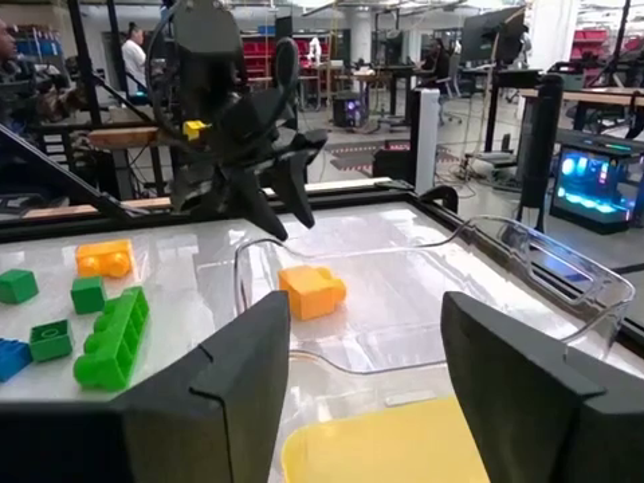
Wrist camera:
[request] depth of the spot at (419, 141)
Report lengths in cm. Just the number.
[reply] 317.0
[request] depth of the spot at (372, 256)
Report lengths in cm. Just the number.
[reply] 59.1
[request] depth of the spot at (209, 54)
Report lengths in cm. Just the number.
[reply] 38.4
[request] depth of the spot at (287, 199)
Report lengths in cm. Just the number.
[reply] 46.4
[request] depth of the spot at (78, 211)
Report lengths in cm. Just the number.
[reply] 79.8
